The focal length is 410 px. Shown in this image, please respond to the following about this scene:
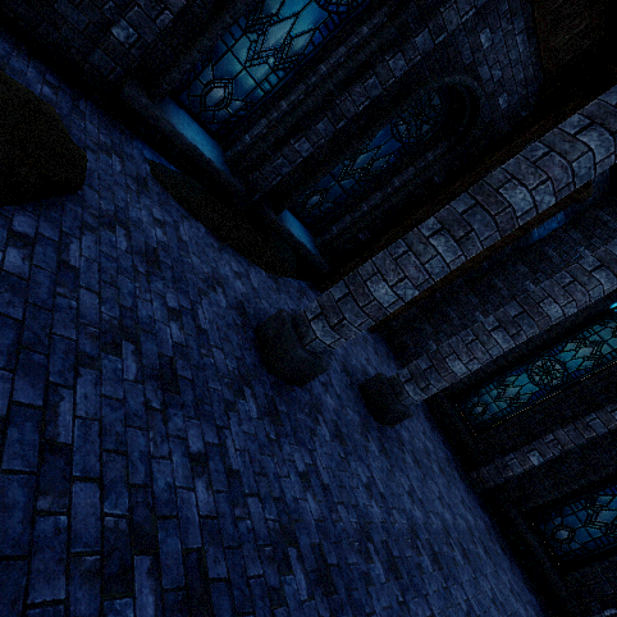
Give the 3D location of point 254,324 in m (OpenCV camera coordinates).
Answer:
(-0.74, 0.20, 5.44)

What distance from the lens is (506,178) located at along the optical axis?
434 cm

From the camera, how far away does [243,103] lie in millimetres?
6510

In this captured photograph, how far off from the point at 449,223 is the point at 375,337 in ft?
25.5

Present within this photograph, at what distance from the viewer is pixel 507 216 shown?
435cm

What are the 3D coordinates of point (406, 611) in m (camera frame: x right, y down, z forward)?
(0.96, 3.03, 4.43)

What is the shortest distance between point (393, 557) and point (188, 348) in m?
3.34

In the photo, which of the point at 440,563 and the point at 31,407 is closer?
the point at 31,407

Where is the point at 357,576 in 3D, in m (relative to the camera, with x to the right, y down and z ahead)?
(0.44, 2.48, 4.04)

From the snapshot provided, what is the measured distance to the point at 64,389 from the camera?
2.45 metres

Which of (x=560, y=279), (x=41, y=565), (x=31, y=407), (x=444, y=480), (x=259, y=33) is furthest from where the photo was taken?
(x=444, y=480)

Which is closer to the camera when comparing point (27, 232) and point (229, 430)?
point (27, 232)

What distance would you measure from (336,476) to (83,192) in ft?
13.5

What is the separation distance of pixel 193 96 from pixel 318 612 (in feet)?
21.7

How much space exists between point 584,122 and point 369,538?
4773 millimetres

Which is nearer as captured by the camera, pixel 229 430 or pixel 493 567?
pixel 229 430

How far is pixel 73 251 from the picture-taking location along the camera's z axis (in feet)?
10.6

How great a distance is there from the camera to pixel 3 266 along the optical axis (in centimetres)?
255

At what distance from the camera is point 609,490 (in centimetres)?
971

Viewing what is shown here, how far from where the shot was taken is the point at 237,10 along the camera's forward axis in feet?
16.2

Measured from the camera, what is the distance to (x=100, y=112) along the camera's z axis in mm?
5317

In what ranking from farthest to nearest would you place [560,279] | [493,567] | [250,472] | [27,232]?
[493,567]
[560,279]
[250,472]
[27,232]

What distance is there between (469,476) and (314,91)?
947 cm
